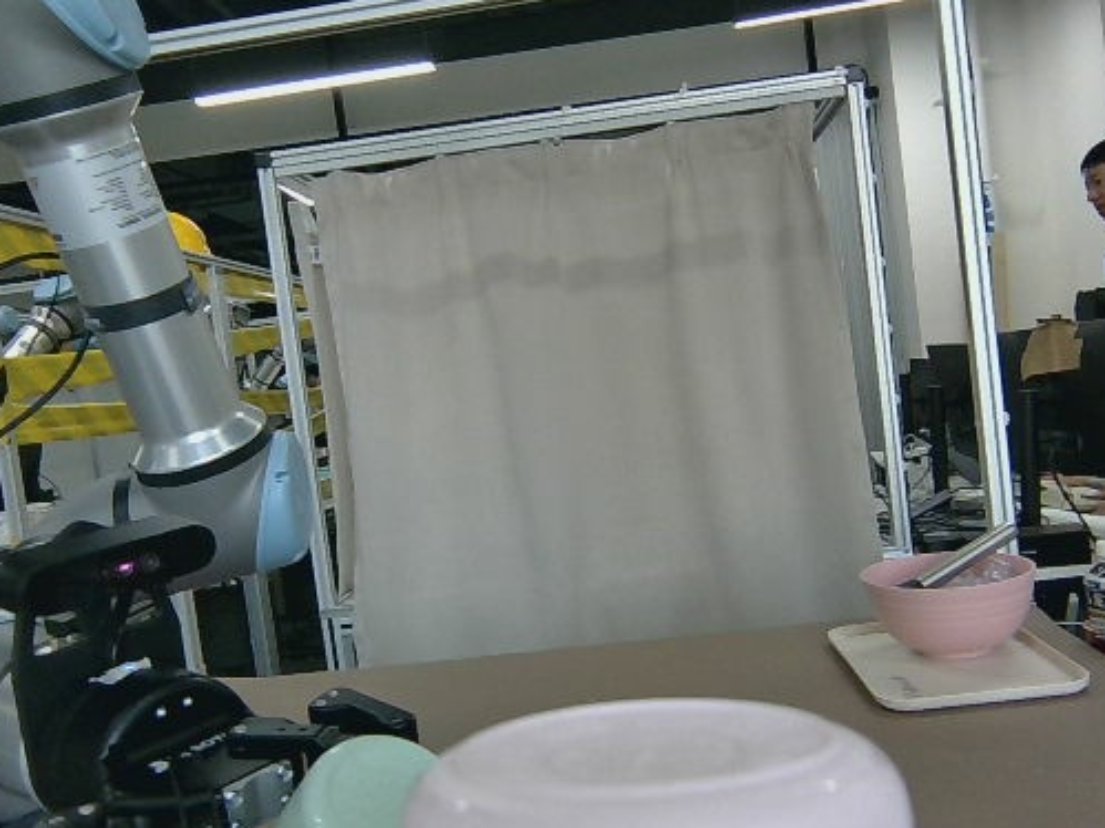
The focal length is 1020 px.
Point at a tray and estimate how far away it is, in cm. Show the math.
Pixel: (1024, 669)
Endpoints: (852, 664), (1088, 675)
Apparent span = sqrt((1088 - 852)**2 + (675 - 664)**2) = 236 px
Actual span ~ 25.2 cm
Distance from the camera = focal length * actual span / apparent span = 1020 * 25.2 / 236 = 108.9 cm
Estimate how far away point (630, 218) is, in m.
2.013
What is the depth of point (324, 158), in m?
2.070
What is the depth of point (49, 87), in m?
0.683
